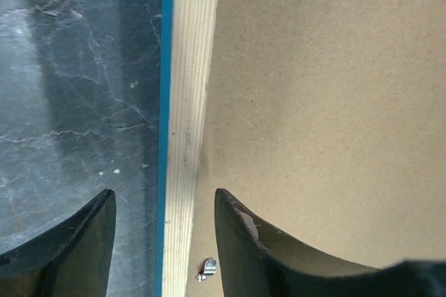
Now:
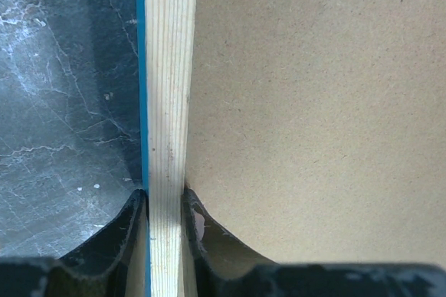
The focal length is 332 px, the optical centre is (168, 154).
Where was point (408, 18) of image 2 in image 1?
[406, 19]
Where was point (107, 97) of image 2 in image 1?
[132, 85]
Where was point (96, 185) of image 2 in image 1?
[117, 170]
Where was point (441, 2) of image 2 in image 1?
[436, 5]
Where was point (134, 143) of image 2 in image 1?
[153, 130]
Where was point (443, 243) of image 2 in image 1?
[441, 239]
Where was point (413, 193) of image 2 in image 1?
[412, 187]
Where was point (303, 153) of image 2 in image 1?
[309, 144]
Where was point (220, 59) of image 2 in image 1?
[236, 52]
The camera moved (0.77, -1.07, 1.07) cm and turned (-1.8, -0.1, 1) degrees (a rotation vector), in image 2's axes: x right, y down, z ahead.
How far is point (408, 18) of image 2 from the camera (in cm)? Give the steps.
Match in image 1: (406, 19)
Lens distortion: small
With the camera's turn undone = (406, 19) rotated by (1.8, 0.1, -1) degrees = (408, 2)
Parallax in y = 2 - 18 = -16 px
Pixels from centre = 2 - 154 = -152 px
Depth = (focal length · move down - pixels from centre · move ahead) / parallax = (332 · (-1.07) - (-152) · 1.07) / (-16) = (-355.24 - (-162.64)) / (-16) = -192.6 / (-16) = 12.0 cm
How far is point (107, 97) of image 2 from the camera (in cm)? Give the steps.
Match in image 1: (132, 85)
Lens distortion: small
With the camera's turn undone = (132, 85) rotated by (1.8, 0.1, -1) degrees = (131, 75)
Parallax in x = 131 - 107 = 24 px
Pixels from centre = 131 - 168 = -37 px
Depth = (focal length · move right - pixels from centre · move ahead) / parallax = (332 · 0.77 - (-37) · 1.07) / 24 = (255.64 - (-39.59)) / 24 = 295.23 / 24 = 12.3 cm
